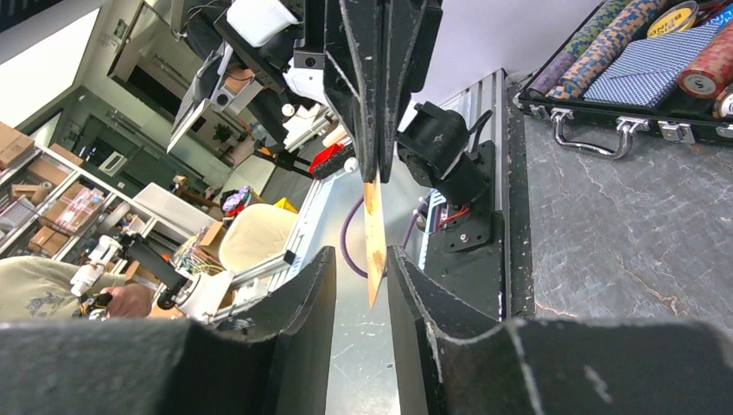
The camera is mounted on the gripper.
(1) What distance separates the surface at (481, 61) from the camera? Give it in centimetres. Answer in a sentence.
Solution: From the lens, the surface at (481, 61) is about 71.5 cm away.
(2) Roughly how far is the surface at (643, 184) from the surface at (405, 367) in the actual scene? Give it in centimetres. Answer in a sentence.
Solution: Measured in 3D, the distance from the surface at (643, 184) to the surface at (405, 367) is 40.0 cm.
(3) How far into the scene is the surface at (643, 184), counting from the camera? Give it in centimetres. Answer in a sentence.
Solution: Looking through the camera, the surface at (643, 184) is about 36.9 cm away.
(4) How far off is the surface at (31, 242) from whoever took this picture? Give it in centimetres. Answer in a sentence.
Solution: The depth of the surface at (31, 242) is 281.8 cm.
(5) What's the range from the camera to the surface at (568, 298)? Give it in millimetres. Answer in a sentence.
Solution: In this image, the depth of the surface at (568, 298) is roughly 354 mm.
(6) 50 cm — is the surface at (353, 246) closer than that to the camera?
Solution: Nope.
